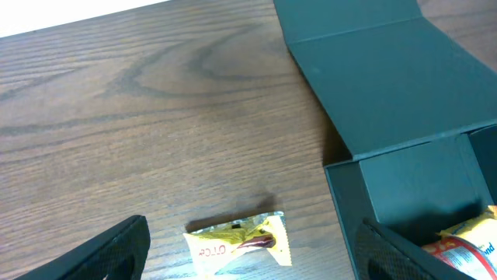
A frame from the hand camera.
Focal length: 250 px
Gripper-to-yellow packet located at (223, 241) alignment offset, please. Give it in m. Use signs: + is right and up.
-0.026, -0.130
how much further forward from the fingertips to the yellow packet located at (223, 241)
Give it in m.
0.111
